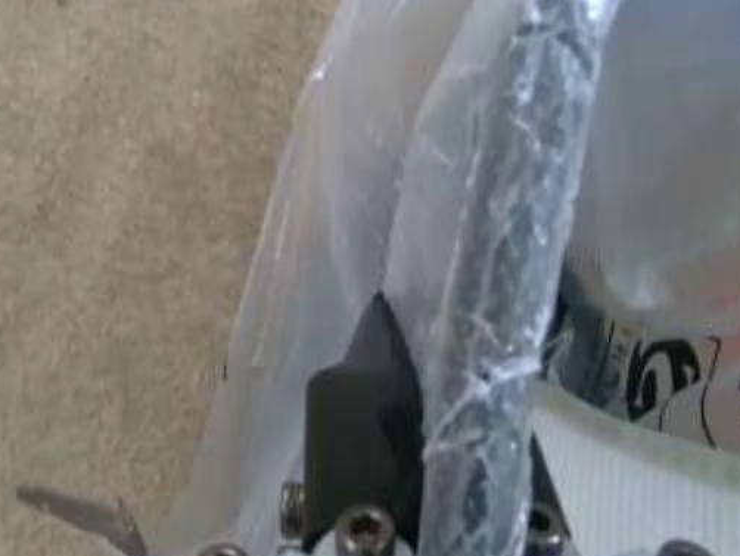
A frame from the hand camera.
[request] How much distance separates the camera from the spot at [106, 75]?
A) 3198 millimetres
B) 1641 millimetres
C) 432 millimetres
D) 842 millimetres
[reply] C)
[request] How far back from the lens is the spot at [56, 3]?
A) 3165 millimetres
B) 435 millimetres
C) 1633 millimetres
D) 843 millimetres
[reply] B)
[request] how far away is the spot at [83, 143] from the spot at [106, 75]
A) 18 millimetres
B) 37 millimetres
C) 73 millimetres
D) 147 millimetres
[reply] B)
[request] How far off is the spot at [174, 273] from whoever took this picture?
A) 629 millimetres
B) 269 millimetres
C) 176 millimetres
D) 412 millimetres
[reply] D)
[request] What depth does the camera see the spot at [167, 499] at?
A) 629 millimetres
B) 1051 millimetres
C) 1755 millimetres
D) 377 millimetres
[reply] D)
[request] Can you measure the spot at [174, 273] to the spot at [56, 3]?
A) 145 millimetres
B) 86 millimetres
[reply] A)
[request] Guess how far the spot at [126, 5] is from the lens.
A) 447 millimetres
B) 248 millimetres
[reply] A)
